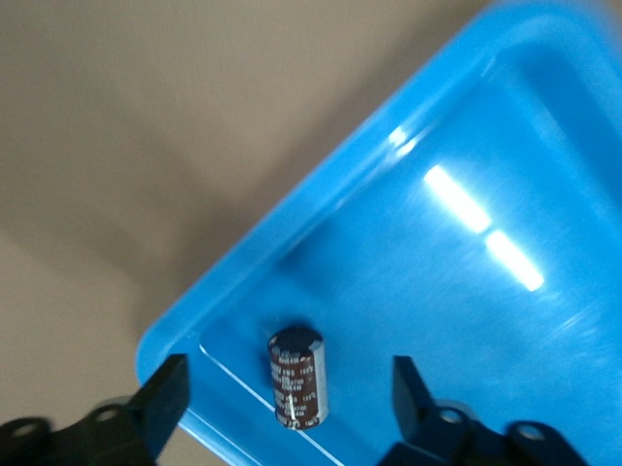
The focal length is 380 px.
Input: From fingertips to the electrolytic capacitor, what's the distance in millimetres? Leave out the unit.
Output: 32
